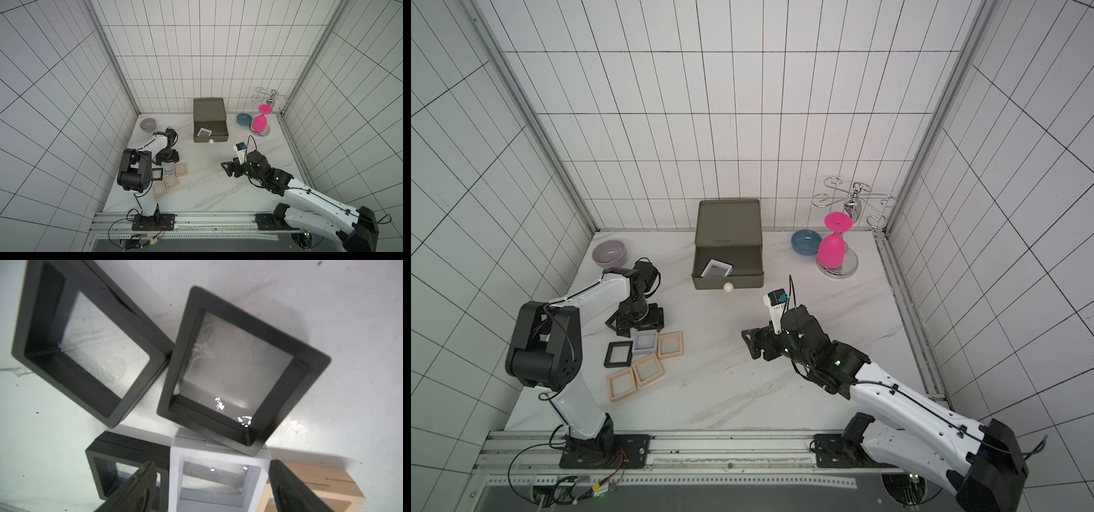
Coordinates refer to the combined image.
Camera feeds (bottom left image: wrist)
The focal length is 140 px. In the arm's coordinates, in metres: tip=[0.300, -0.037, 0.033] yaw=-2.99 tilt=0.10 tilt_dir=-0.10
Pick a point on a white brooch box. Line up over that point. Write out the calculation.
White brooch box: at (217, 477)
Spot straight below the gripper: (210, 441)
Error right in the picture ≈ 0.008 m
Error up in the picture ≈ -0.037 m
Picture right, in the arm's axes = (cos(yaw), sin(yaw)) = (cos(-2.99), sin(-2.99)) = (-0.989, -0.151)
Picture up, in the arm's axes = (-sin(yaw), cos(yaw)) = (0.151, -0.989)
Move = error right * picture right + error up * picture up = 0.008 * (-0.989, -0.151) + (-0.037) * (0.151, -0.989) = (-0.013, 0.035) m
Target = tip + move = (0.300, -0.037) + (-0.013, 0.035) = (0.287, -0.002) m
Distance to move = sqrt((-0.013)^2 + 0.035^2) = 0.037 m
Lined up already (within 0.02 m)? 0.037 >= 0.02, so no
